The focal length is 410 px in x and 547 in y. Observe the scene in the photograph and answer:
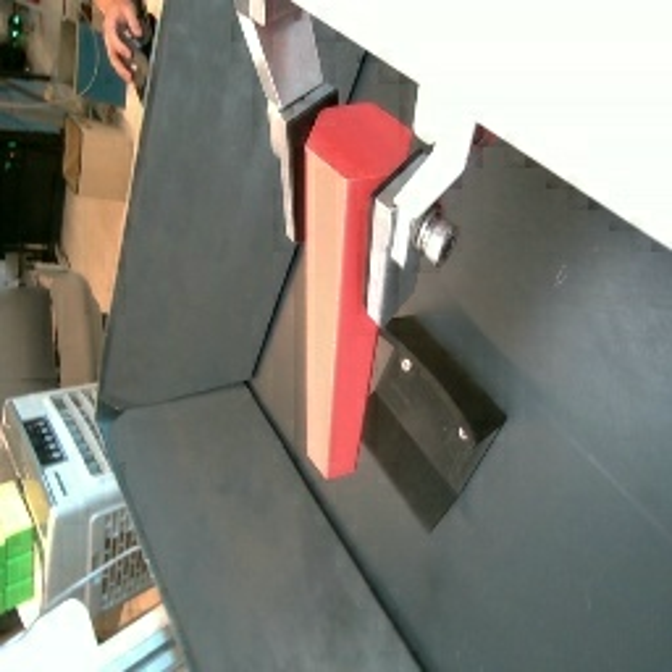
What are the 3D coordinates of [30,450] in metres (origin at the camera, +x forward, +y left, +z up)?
(1.079, 0.794, -0.228)

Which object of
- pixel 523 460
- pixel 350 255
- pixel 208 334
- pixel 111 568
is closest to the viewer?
pixel 350 255

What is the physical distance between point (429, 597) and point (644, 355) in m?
0.270

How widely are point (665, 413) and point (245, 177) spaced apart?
0.439 m

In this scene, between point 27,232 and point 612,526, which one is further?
point 27,232

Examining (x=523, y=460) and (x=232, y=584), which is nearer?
(x=523, y=460)

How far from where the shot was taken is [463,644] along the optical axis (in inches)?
16.20

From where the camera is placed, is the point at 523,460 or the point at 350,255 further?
the point at 523,460

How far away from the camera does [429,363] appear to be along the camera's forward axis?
1.212 ft

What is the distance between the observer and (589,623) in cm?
33.6

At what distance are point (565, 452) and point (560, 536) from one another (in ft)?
0.183

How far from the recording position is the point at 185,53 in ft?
1.462

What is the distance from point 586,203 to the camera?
0.320 m

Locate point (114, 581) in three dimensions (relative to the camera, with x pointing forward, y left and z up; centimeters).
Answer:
(113.5, 60.0, -51.6)

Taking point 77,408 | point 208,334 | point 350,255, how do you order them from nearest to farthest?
point 350,255 < point 208,334 < point 77,408

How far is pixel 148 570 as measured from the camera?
4.003ft

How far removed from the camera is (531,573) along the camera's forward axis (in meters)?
0.364

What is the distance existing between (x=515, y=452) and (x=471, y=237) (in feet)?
0.502

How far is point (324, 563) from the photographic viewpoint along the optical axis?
0.493m

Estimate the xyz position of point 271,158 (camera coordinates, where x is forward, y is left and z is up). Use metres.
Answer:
(0.483, 0.067, 0.157)

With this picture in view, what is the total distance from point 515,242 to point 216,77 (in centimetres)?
34.1

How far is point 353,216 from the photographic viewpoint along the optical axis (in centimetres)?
11.5

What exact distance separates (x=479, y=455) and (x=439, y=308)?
0.112m
